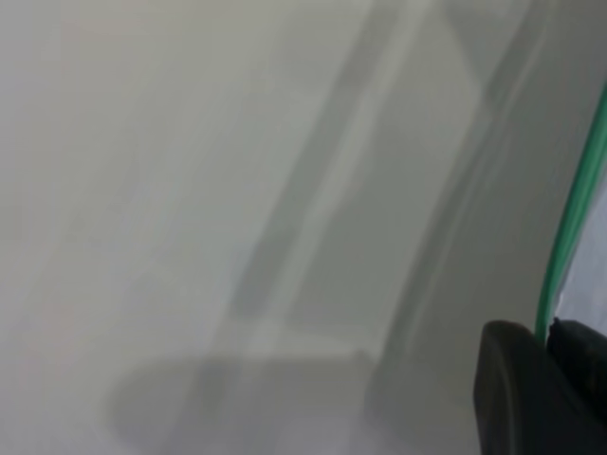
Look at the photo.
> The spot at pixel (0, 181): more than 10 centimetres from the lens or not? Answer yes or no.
Yes.
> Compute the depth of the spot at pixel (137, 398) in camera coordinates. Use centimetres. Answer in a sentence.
The z-distance from the camera to the spot at pixel (137, 398) is 20.8 centimetres.
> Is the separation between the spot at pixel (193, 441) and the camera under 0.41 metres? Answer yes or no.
Yes.
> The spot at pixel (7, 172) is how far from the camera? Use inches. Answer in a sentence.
The range from the camera to the spot at pixel (7, 172) is 8.7 inches.
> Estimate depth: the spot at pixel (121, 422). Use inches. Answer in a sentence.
The camera sees the spot at pixel (121, 422) at a depth of 8.1 inches.
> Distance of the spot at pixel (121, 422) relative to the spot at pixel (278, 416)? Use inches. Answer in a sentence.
The spot at pixel (278, 416) and the spot at pixel (121, 422) sit about 2.2 inches from each other.
